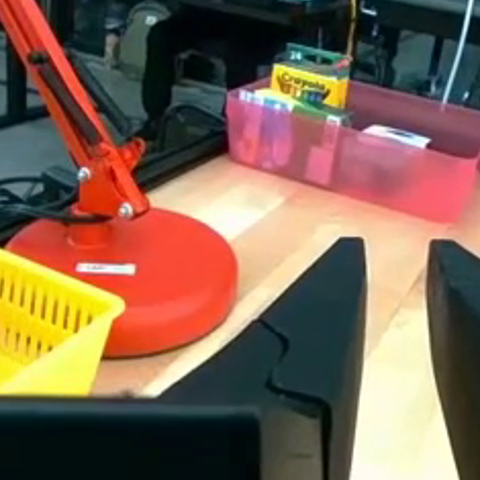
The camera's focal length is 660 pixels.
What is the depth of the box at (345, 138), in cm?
63.2
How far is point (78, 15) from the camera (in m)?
4.301
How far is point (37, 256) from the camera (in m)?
0.399
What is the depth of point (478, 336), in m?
0.077
